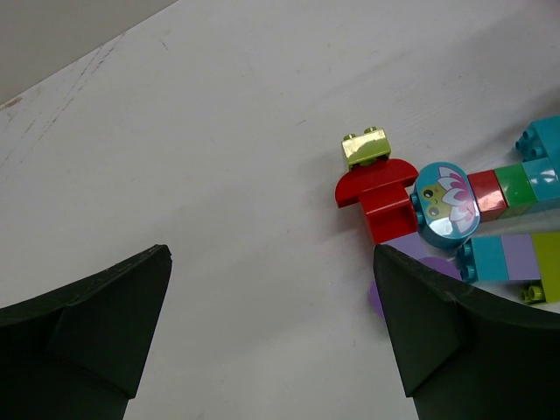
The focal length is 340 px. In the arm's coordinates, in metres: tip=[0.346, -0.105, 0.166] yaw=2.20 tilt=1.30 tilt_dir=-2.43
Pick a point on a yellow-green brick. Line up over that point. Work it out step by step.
Yellow-green brick: pixel (545, 242)
Where the gripper would land: (323, 302)
Error right in the image ~ 0.159 m
Error up in the image ~ 0.028 m
Image right, in the arm's axes = (cos(yaw), sin(yaw)) = (cos(2.20), sin(2.20)) = (-0.589, 0.808)
Image up, in the arm's axes = (-sin(yaw), cos(yaw)) = (-0.808, -0.589)
Move = error right * image right + error up * image up = 0.159 * (-0.589, 0.808) + 0.028 * (-0.808, -0.589) = (-0.116, 0.112) m
New position = tip + move = (0.346, -0.105) + (-0.116, 0.112) = (0.230, 0.007) m
Distance to move = sqrt((-0.116)**2 + 0.112**2) = 0.161 m
Lined up already (within 0.02 m)? 0.161 >= 0.02, so no
